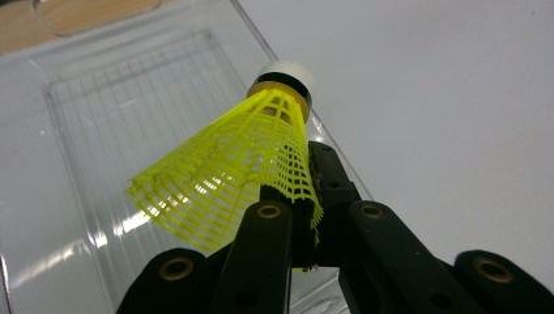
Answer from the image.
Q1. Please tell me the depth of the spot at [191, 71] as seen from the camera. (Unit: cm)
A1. That's 25.4 centimetres.

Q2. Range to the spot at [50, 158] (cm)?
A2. That's 21.7 centimetres.

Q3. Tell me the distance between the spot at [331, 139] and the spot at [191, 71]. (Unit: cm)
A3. I'd say 13.8 centimetres.

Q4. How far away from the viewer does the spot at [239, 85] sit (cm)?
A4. Around 25.1 centimetres.

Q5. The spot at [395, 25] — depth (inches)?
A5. Somewhere near 11.5 inches.

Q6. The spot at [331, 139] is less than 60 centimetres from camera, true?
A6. yes

